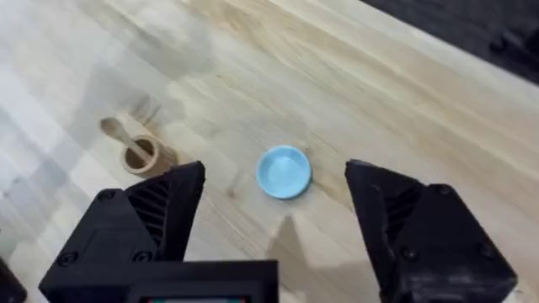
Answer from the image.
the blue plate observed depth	17.8 in
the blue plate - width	3.2 in
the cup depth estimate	17.9 in
